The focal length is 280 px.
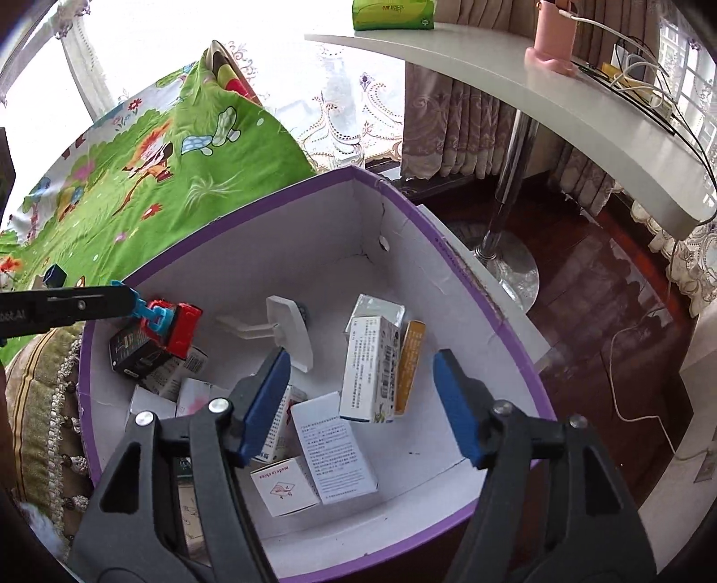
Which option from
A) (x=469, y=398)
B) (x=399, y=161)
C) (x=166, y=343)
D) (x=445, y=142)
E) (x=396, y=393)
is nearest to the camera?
(x=469, y=398)

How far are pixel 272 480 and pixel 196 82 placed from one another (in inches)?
21.60

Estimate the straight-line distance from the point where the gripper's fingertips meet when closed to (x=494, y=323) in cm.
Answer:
7.3

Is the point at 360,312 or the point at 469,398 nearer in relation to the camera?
the point at 469,398

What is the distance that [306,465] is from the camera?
0.17 metres

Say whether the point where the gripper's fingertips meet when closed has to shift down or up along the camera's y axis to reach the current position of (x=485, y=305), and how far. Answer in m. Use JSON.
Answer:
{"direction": "up", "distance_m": 0.022}

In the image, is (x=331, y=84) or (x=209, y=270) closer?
(x=209, y=270)

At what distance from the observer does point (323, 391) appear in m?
0.23

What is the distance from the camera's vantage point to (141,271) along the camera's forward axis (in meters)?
0.18

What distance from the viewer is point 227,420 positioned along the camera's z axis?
0.07m

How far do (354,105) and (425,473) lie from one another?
86.7 centimetres

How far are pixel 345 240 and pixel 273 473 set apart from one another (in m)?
0.22

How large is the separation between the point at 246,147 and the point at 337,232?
0.450 feet

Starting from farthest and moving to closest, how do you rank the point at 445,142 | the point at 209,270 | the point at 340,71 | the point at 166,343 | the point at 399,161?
the point at 399,161 → the point at 445,142 → the point at 340,71 → the point at 209,270 → the point at 166,343

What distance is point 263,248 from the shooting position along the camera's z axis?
237 mm

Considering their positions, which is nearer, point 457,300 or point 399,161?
point 457,300

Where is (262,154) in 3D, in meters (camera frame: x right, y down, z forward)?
(-0.099, -0.124, 0.242)

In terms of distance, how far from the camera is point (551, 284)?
2.852ft

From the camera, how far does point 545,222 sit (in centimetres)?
102.4

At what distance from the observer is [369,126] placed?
33.22 inches

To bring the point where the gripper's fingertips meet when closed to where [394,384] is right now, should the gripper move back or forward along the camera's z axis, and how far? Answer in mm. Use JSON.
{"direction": "forward", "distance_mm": 61}

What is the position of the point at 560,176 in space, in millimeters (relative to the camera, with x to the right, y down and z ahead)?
(900, -466, 955)

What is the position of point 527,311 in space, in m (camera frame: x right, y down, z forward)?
(0.519, 0.102, 0.753)

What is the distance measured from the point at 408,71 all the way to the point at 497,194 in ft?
1.45

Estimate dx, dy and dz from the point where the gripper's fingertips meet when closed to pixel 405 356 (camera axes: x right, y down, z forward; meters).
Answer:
(0.033, 0.026, 0.085)

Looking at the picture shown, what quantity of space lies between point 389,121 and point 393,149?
0.12 metres

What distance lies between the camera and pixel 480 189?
1002 millimetres
